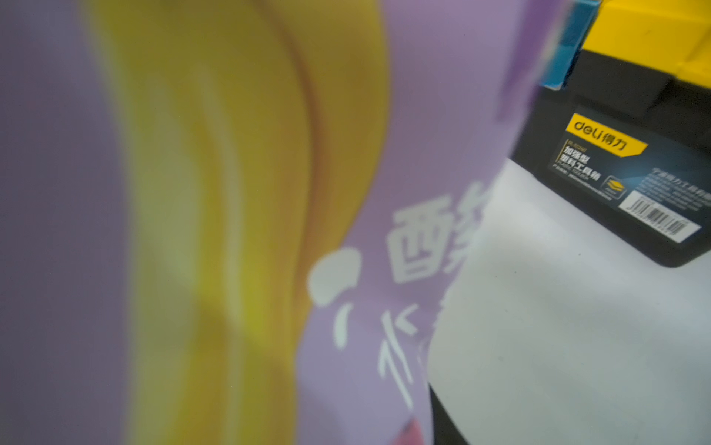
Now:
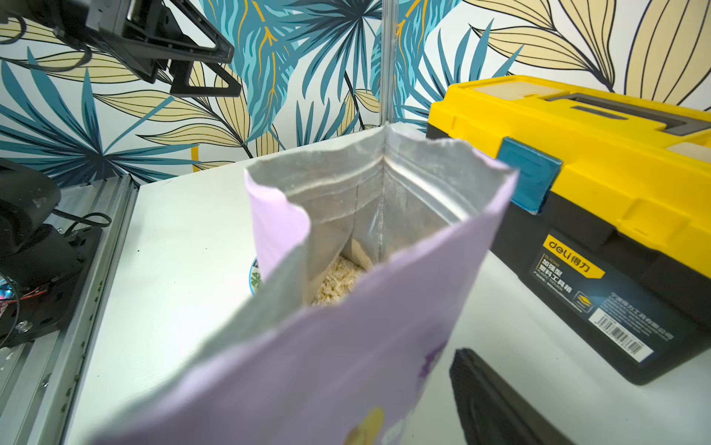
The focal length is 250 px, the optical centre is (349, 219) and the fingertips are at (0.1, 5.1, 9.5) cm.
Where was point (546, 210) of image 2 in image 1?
[573, 80]
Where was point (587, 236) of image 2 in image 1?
[629, 100]
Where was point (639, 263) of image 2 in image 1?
[698, 121]
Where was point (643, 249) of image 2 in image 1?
[710, 95]
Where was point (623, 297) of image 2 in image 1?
[669, 170]
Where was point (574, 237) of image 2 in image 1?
[609, 107]
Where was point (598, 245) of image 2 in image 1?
[644, 109]
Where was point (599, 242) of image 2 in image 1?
[645, 105]
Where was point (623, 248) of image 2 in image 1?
[677, 106]
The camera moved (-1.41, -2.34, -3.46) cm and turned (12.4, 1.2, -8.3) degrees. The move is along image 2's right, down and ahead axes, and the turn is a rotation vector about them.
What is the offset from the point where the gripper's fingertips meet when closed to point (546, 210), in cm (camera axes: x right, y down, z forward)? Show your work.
Same point in image 1: (573, 80)
Lens distortion: small, but non-square pixels can throw off triangulation
Estimated depth ≈ 25.0 cm
Right of the camera = (x - centre x) · depth / focal length = (546 - 349) · 25.0 / 250 = 19.7 cm
Down from the camera = (y - centre y) · depth / focal length = (210 - 219) · 25.0 / 250 = -0.9 cm
From the fingertips = (right, down, depth) - fingertips = (19.7, -0.9, 25.0) - (0.1, 5.1, 9.5) = (19.6, -6.0, 15.5) cm
Between the fingers? no
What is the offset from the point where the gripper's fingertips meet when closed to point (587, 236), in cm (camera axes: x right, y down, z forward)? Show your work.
Same point in image 1: (629, 100)
Lens distortion: small, but non-square pixels can throw off triangulation
Estimated depth ≈ 22.3 cm
Right of the camera = (x - centre x) · depth / focal length = (587 - 349) · 22.3 / 250 = 21.2 cm
Down from the camera = (y - centre y) · depth / focal length = (236 - 219) · 22.3 / 250 = 1.5 cm
From the fingertips = (right, down, depth) - fingertips = (21.2, 1.5, 22.3) - (0.1, 5.1, 9.5) = (21.1, -3.6, 12.8) cm
Between the fingers? no
